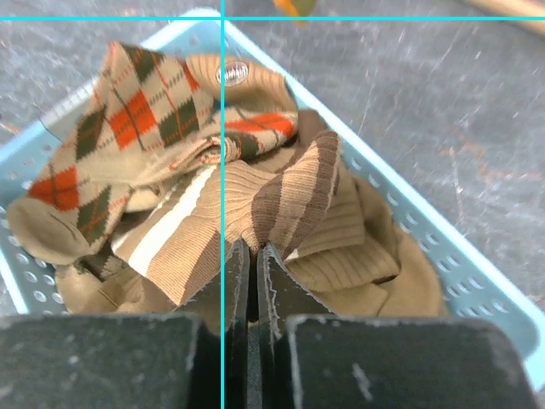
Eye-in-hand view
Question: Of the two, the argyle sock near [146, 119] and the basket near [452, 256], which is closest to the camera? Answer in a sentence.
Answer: Measured from the camera, the closer of the argyle sock near [146, 119] and the basket near [452, 256] is the basket.

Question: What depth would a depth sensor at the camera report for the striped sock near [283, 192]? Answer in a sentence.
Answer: The range from the camera to the striped sock near [283, 192] is 14.8 cm.

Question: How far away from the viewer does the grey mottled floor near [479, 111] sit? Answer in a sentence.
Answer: The image puts the grey mottled floor near [479, 111] at a depth of 29.9 cm.

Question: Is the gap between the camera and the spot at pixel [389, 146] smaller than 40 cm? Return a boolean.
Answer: true

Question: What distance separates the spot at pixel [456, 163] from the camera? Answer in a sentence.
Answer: The spot at pixel [456, 163] has a depth from the camera of 28.6 cm.

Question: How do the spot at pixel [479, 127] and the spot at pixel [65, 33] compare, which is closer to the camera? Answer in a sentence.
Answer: In this photo, of the spot at pixel [479, 127] and the spot at pixel [65, 33], the one closer to the camera is the spot at pixel [479, 127].

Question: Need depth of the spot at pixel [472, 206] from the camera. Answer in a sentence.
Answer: Seen from the camera, the spot at pixel [472, 206] lies at a depth of 27.4 cm.

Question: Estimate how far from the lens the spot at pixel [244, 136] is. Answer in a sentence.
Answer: The spot at pixel [244, 136] is at a depth of 20.0 cm.

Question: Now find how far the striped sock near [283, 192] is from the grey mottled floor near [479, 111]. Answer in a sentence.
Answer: The segment joining the grey mottled floor near [479, 111] and the striped sock near [283, 192] has a length of 23.1 cm.

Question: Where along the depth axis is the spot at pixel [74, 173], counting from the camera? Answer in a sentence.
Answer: Relative to the camera, the spot at pixel [74, 173] sits at a depth of 26.7 cm.

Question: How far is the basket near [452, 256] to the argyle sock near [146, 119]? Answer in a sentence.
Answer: distance from the basket near [452, 256] to the argyle sock near [146, 119] is roughly 22.4 cm

